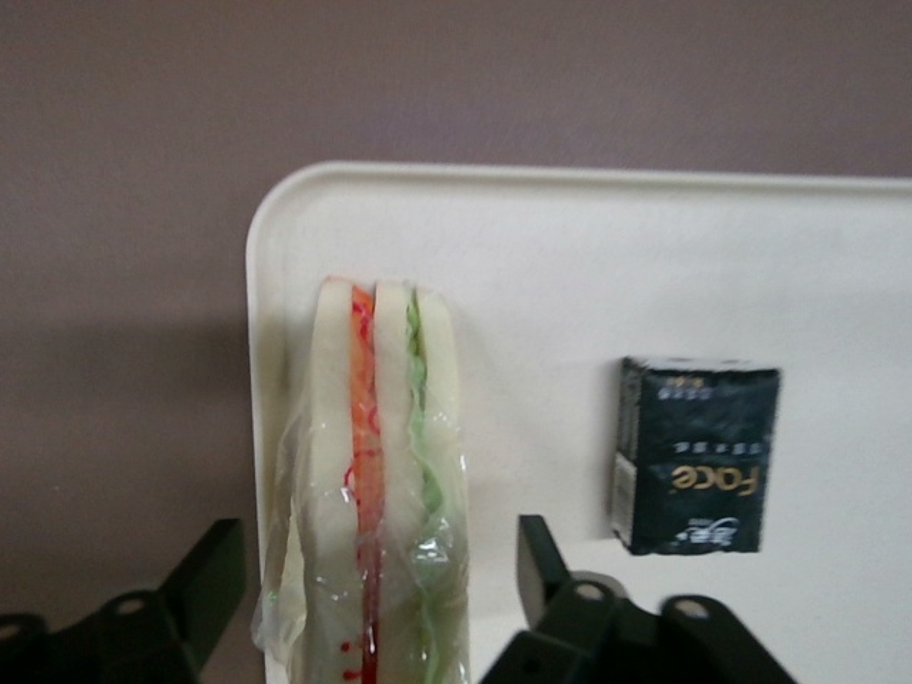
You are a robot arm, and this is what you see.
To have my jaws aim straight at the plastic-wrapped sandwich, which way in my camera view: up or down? up
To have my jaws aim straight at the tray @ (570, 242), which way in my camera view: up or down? up
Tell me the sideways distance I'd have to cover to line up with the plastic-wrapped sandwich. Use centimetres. 1.1 cm to the left
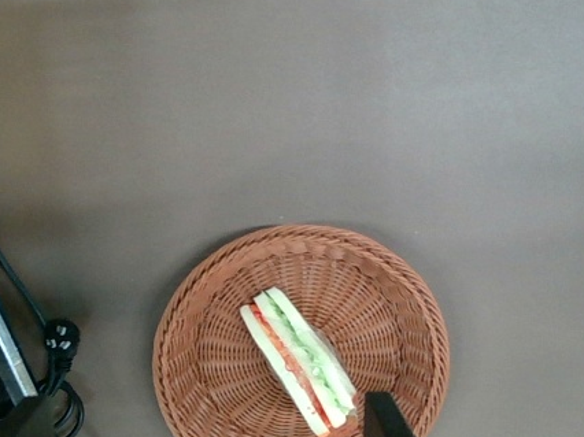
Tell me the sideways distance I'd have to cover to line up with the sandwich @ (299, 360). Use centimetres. 3.3 cm to the right
